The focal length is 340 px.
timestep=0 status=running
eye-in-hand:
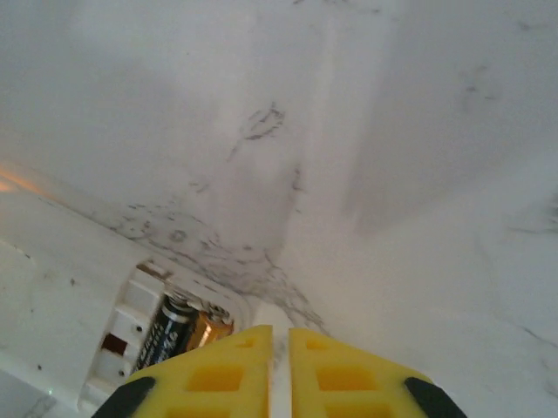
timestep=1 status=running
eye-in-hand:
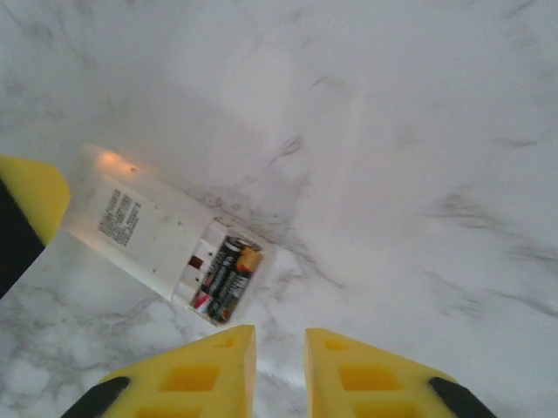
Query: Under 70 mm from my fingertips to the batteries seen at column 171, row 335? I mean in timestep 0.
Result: yes
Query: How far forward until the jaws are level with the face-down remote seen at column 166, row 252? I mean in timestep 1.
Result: 85 mm
